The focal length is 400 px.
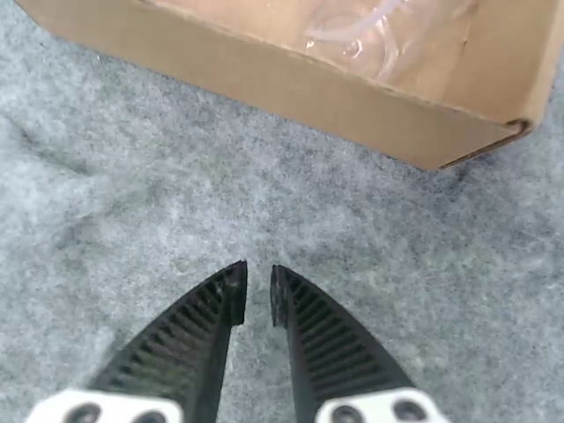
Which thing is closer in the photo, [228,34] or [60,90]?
[228,34]

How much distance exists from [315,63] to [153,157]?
2.84 inches

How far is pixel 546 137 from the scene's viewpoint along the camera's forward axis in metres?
0.153

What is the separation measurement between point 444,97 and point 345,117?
0.047m

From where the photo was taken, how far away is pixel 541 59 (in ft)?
0.317

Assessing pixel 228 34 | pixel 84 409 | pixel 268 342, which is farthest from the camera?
pixel 268 342

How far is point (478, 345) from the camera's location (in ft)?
0.470

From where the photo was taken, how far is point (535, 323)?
146 mm

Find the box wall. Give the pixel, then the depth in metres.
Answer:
[291, 84], 0.114 metres

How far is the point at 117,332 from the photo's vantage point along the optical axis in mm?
134

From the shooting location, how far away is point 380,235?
14.4 centimetres

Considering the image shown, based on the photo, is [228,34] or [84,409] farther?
[228,34]

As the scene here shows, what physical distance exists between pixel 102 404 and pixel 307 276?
8.1 cm

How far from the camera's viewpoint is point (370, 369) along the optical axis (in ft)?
0.279

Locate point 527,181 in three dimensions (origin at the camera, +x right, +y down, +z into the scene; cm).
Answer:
(8.9, -1.2, 15.0)

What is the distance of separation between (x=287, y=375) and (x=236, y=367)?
0.018m

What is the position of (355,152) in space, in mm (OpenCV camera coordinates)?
(24, -22, 147)

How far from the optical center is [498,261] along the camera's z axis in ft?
0.481
